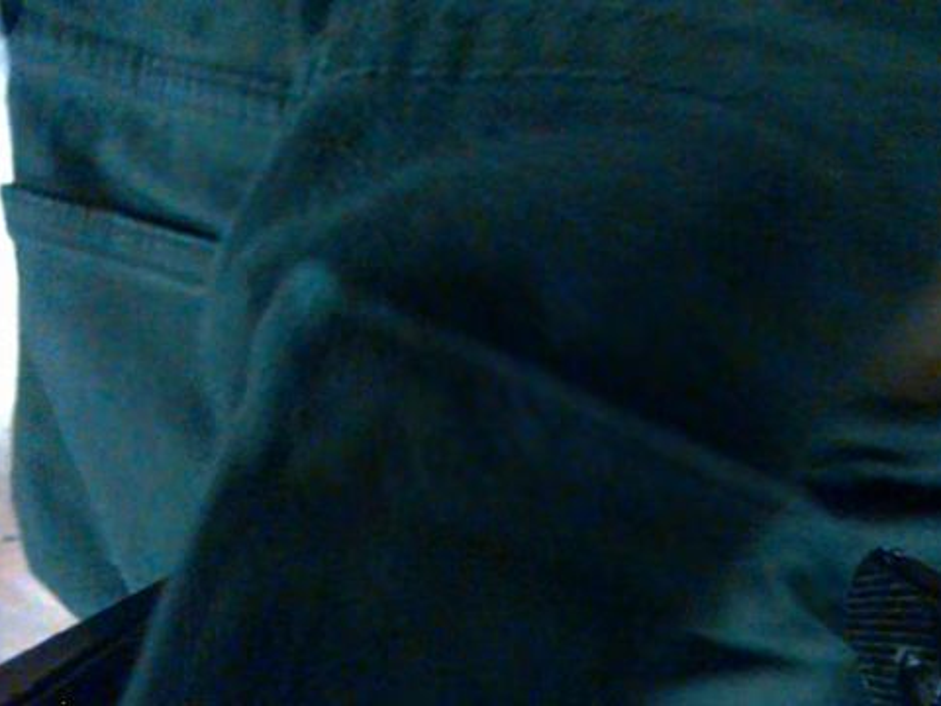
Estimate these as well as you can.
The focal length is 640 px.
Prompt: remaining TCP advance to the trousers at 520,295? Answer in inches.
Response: 3.9

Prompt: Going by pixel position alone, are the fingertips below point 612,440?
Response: yes

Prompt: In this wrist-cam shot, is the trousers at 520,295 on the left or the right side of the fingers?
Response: left

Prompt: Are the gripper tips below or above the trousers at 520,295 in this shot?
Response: below

